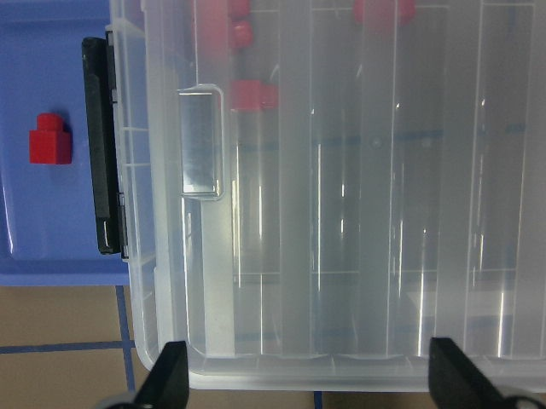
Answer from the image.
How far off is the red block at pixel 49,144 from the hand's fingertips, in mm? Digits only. 409
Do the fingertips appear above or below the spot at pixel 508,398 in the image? above
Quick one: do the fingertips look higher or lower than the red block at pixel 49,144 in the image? lower
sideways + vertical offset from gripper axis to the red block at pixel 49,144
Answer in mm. left by 268; up by 94
